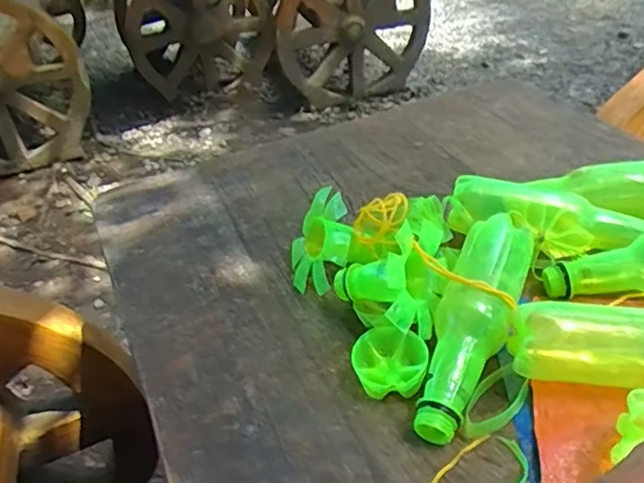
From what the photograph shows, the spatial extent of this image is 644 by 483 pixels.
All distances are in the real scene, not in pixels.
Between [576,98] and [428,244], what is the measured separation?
227.2 centimetres

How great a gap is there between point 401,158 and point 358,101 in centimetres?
191.6

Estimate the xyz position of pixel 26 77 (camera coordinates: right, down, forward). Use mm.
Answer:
(-925, -514, 1850)

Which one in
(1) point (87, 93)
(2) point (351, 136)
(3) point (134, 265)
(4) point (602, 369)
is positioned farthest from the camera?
(1) point (87, 93)

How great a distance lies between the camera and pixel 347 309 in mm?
511

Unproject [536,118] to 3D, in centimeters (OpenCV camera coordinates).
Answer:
(27.3, -15.6, 75.0)

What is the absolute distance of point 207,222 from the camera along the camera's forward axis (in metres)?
0.617

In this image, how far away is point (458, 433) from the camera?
40.2 cm

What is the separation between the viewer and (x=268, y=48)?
247.3 cm

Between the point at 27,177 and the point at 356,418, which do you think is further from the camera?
the point at 27,177

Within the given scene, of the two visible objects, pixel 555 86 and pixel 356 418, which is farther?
pixel 555 86

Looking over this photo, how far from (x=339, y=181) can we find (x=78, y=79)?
158.1 cm

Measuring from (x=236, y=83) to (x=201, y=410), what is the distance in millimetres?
2362

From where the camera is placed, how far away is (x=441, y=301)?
17.82 inches

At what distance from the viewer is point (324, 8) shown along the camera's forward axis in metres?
2.273

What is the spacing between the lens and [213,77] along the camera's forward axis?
2.678 metres

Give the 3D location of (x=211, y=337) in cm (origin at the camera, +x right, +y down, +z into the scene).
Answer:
(-9.3, 8.0, 49.3)

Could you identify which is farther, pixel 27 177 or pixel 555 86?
pixel 555 86

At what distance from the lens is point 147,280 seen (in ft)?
1.803

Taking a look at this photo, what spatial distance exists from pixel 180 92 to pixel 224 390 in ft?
7.346

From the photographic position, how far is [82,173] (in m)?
2.071

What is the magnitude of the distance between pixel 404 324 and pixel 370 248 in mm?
94

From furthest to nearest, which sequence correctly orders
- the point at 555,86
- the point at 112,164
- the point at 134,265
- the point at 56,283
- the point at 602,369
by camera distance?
1. the point at 555,86
2. the point at 112,164
3. the point at 56,283
4. the point at 134,265
5. the point at 602,369
